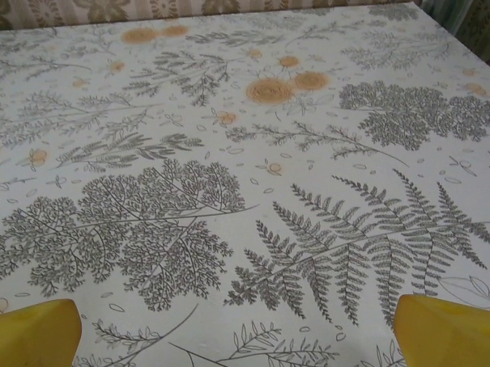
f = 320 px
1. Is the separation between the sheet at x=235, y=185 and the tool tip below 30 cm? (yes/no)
Yes
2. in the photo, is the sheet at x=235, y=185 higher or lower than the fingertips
Higher
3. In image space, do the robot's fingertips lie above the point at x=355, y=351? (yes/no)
Yes
